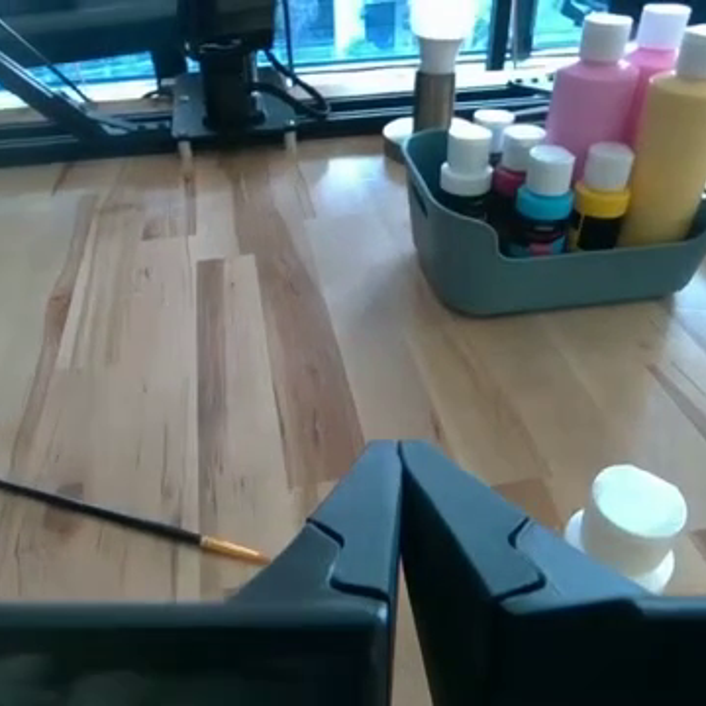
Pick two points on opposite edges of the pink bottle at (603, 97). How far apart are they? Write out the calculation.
Real span ≈ 4.9 cm
Opposite edges: (554, 88), (635, 104)
Span in the image = sqrt((635 - 554)^2 + (104 - 88)^2) = 83 px
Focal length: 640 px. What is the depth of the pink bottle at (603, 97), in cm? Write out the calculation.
Distance = focal length * real span / span in the image = 640 * 4.9 / 83 = 37.8 cm
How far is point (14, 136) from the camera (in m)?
0.650
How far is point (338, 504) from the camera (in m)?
0.078
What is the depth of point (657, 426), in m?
0.347
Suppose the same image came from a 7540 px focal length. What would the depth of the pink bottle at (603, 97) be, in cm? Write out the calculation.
Distance = focal length * real span / span in the image = 7540 * 4.9 / 83 = 445.1 cm
